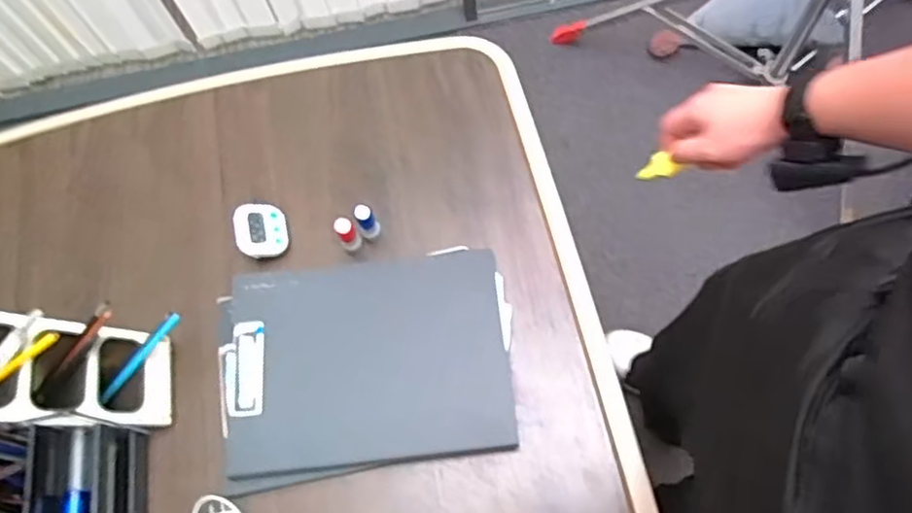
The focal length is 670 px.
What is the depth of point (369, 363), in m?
0.76
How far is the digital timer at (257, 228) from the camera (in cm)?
83.5
